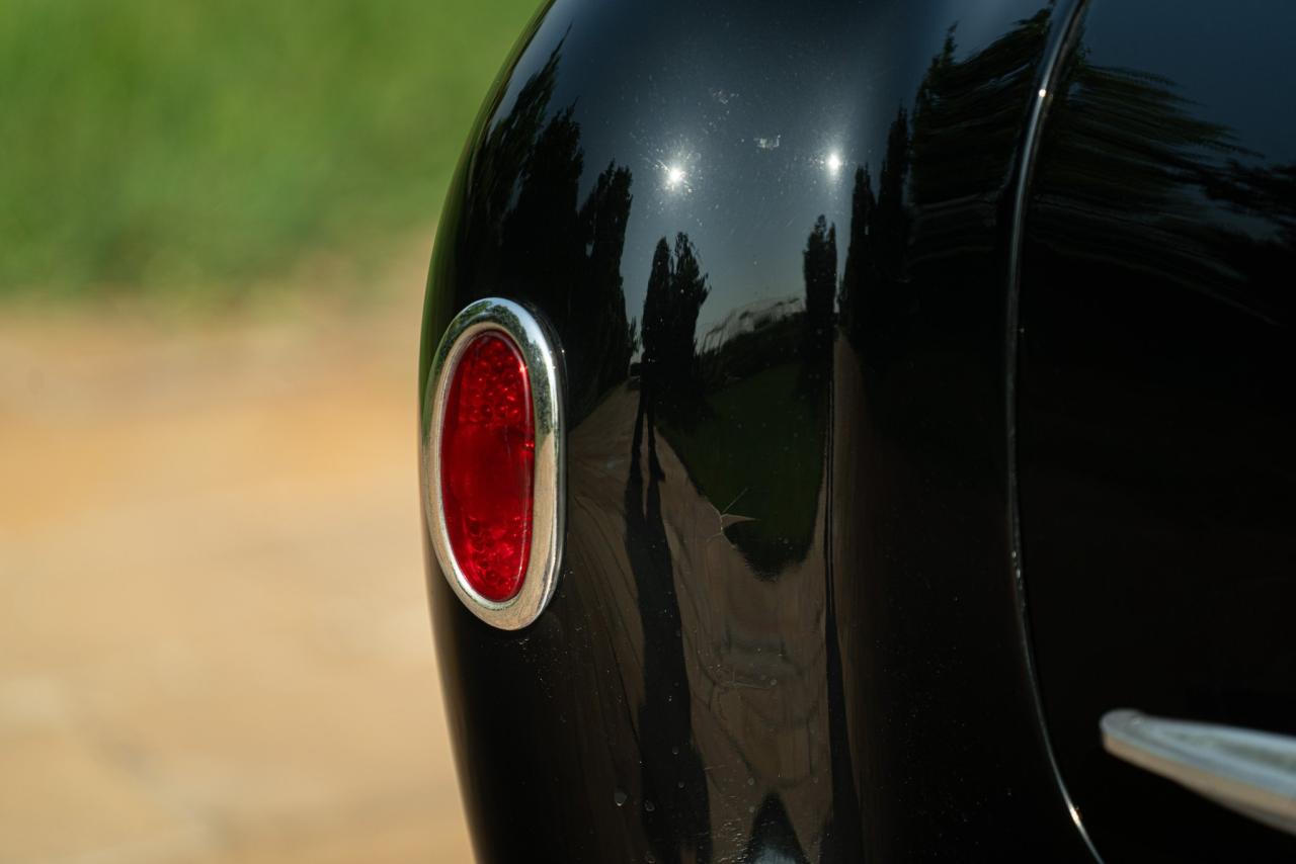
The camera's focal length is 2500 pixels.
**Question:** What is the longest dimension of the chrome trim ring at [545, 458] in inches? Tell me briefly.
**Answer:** 4.8 inches end to end.

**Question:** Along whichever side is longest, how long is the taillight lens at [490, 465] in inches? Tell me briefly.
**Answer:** My estimate is 4.0 inches.

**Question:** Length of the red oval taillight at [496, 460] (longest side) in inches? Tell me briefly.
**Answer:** I make the red oval taillight at [496, 460] about 4.9 inches.

